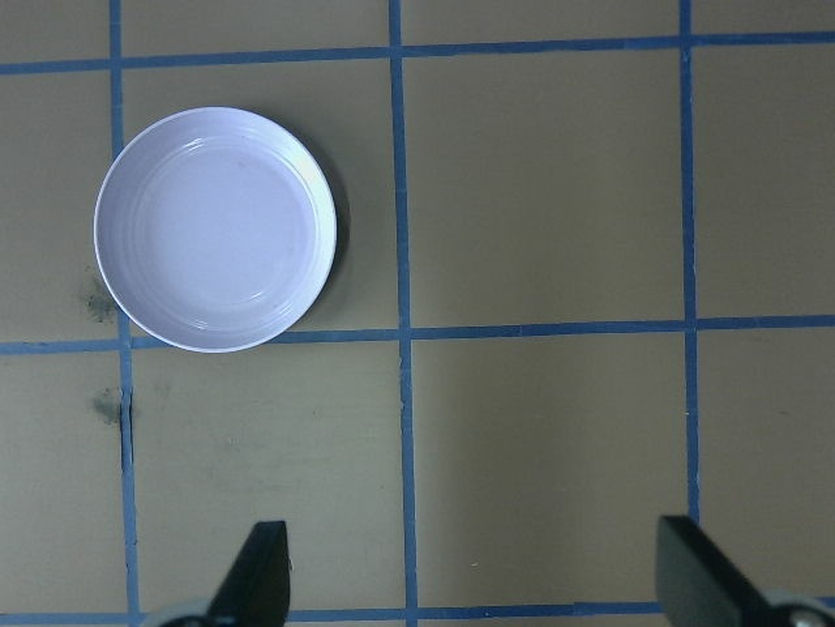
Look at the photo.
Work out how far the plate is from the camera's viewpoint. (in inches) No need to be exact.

about 20 in

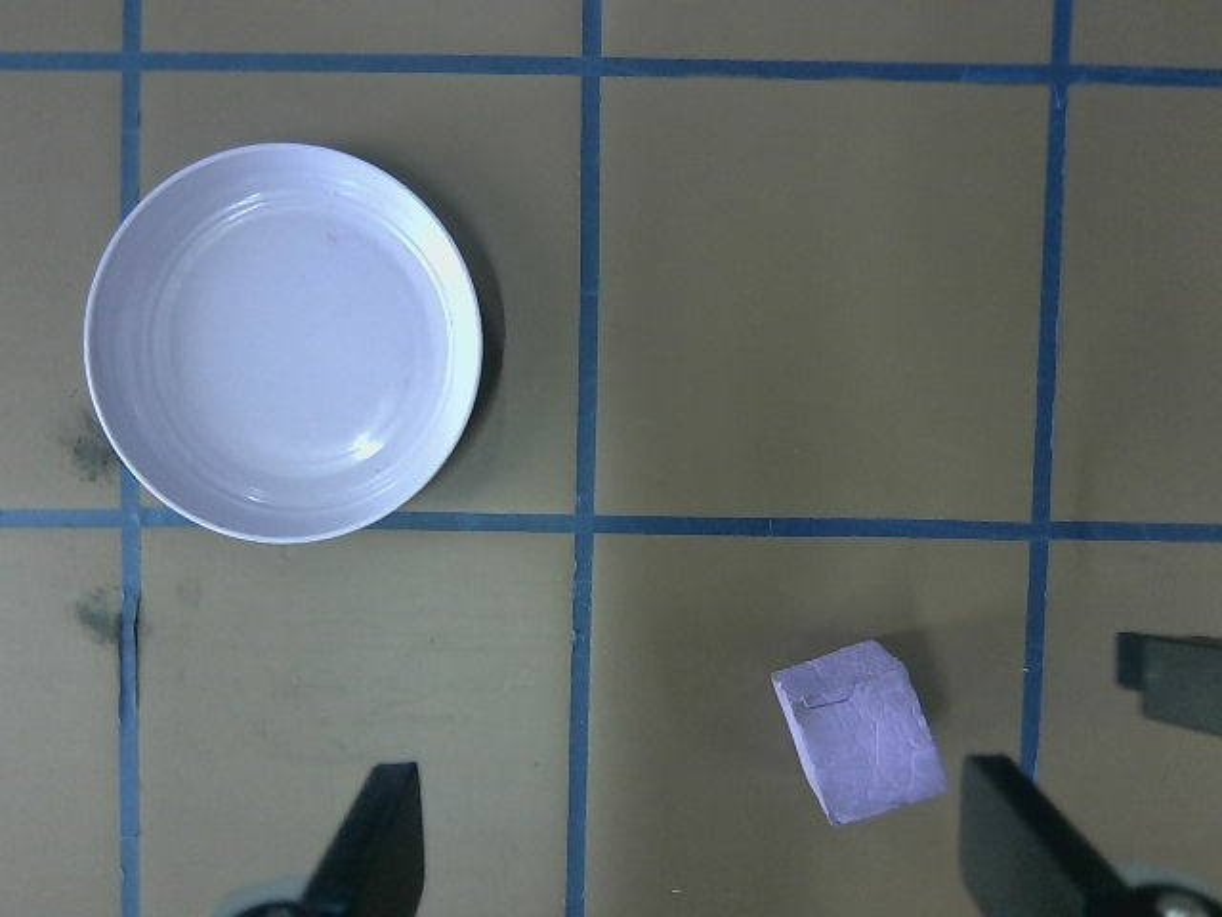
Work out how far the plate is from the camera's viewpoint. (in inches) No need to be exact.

about 18 in

